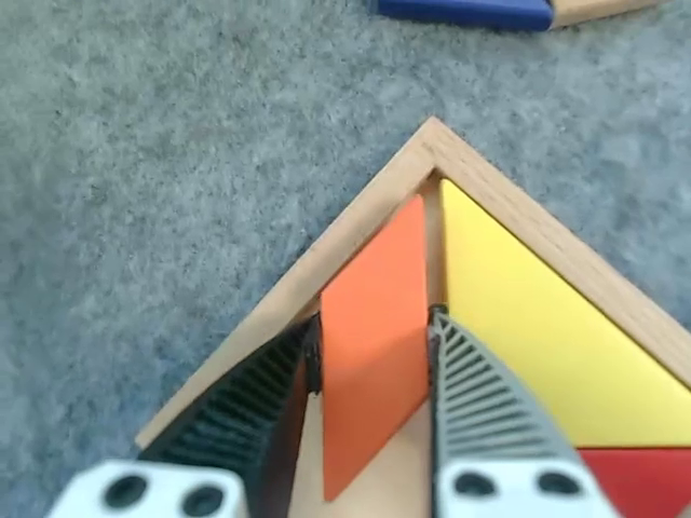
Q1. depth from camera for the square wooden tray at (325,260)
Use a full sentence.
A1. In this image, the depth of the square wooden tray at (325,260) is roughly 13.3 centimetres.

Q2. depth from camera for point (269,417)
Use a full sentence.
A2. In this image, the depth of point (269,417) is roughly 9.3 centimetres.

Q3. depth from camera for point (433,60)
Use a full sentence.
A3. In this image, the depth of point (433,60) is roughly 14.2 centimetres.

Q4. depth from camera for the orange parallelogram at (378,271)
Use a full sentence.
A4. In this image, the depth of the orange parallelogram at (378,271) is roughly 12.4 centimetres.

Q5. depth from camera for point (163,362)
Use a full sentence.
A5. In this image, the depth of point (163,362) is roughly 14.3 centimetres.

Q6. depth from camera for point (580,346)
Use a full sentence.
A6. In this image, the depth of point (580,346) is roughly 12.3 centimetres.

